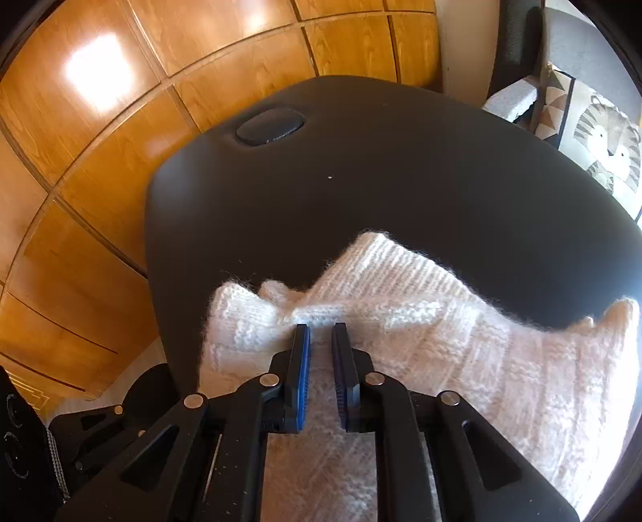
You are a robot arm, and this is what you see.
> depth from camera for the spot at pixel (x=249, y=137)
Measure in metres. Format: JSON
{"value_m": 0.392}
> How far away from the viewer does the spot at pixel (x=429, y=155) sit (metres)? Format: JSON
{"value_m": 0.248}
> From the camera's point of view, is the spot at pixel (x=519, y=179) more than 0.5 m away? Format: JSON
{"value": false}
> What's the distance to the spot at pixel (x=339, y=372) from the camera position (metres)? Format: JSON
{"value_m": 0.083}
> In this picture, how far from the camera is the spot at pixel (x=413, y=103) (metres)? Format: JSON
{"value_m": 0.324}
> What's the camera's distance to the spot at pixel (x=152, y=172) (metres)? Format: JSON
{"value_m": 0.502}
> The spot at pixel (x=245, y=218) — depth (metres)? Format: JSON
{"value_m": 0.272}
